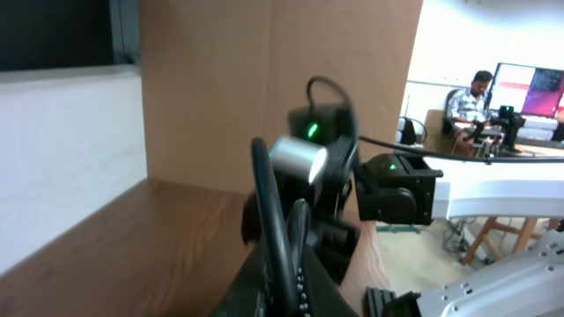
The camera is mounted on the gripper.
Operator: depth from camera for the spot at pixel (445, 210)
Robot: Approximately 287 millimeters.
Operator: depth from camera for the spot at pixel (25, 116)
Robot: Approximately 581 millimeters.
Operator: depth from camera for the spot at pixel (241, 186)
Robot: Approximately 1001 millimeters.
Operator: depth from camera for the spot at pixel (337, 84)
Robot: Approximately 848 millimeters.
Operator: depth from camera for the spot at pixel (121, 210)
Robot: Approximately 838 millimeters.
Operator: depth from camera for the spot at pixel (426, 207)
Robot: Approximately 286 millimeters.
